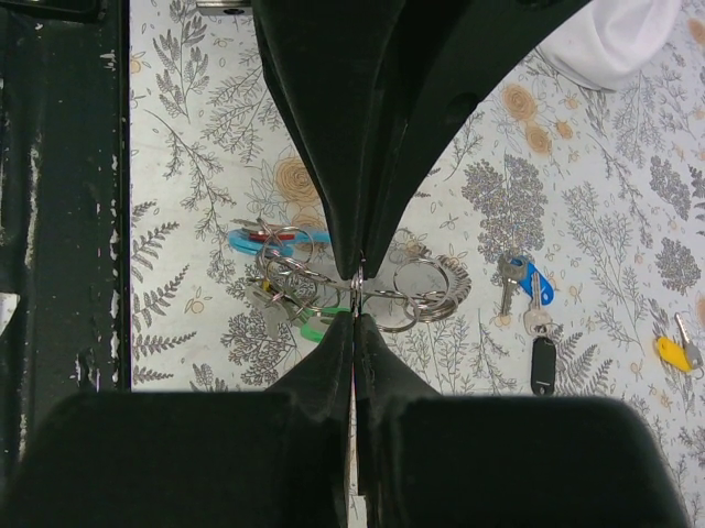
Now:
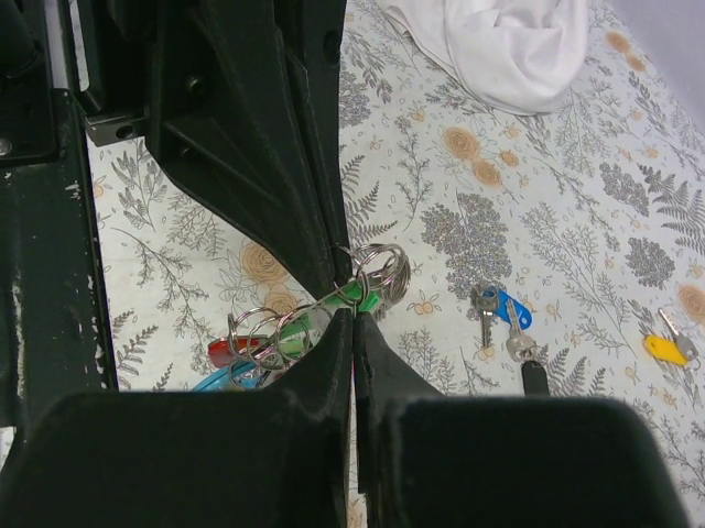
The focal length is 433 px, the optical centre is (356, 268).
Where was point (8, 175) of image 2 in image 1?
[39, 26]
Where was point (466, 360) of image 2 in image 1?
[482, 323]
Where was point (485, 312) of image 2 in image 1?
[509, 280]
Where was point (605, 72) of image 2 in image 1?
[678, 61]
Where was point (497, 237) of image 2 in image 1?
[536, 207]
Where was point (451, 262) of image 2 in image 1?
[485, 222]
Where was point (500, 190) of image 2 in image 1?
[548, 161]
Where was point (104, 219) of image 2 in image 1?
[137, 98]
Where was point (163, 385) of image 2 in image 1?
[176, 285]
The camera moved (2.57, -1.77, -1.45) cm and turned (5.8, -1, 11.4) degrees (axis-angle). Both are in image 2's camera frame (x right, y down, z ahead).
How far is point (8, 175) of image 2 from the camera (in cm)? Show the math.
In image 1: (39, 26)
Lens distortion: small
Corrected for the turn = (39, 26) rotated by (-5.8, 1, -11.4) degrees = (28, 145)
Parallax in y = 145 - 175 = -30 px
Pixels from centre = 145 - 268 = -123 px
Depth = (focal length * move down - pixels from centre * move ahead) / parallax = (433 * (-1.77) - (-123) * (-1.45)) / (-30) = (-766.41 - 178.35) / (-30) = -944.76 / (-30) = 31.5 cm
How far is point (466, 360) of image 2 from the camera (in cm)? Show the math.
In image 1: (482, 323)
Lens distortion: small
Corrected for the turn = (482, 323) rotated by (-5.8, 1, -11.4) degrees = (505, 341)
Parallax in x = 505 - 466 = 39 px
Pixels from centre = 505 - 356 = 149 px
Depth = (focal length * move right - pixels from centre * move ahead) / parallax = (433 * 2.57 - 149 * (-1.45)) / 39 = (1112.81 - (-216.05)) / 39 = 1328.86 / 39 = 34.1 cm
